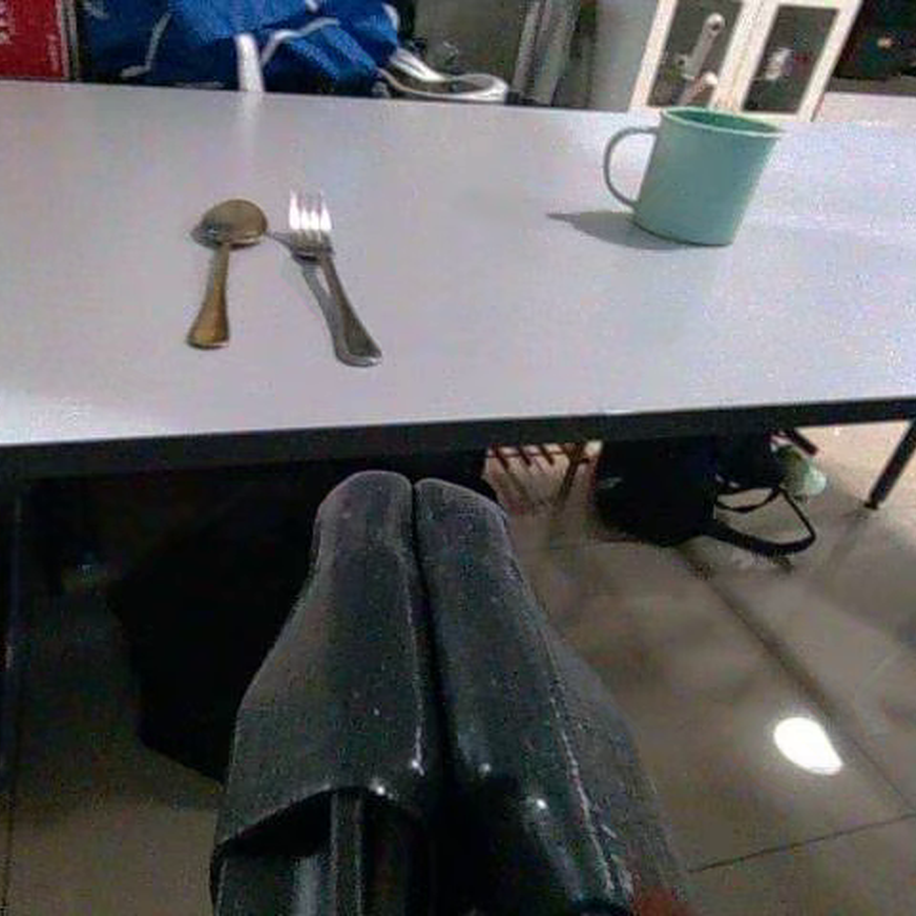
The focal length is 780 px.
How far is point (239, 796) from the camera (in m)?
0.060
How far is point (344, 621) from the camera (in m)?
0.067
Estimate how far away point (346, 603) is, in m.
0.069
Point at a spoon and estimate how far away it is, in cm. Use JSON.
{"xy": [235, 224], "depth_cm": 48.4}
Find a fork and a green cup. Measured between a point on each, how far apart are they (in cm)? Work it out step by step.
Fork: at (308, 208), depth ≈ 50.9 cm
Green cup: at (710, 153), depth ≈ 54.0 cm
Gap across the image ≈ 28.3 cm
Depth gap = 54.0 − 50.9 = 3.1 cm
Distance = √(gap across the image² + depth gap²) = √(28.3² + 3.1²) = 28.5 cm
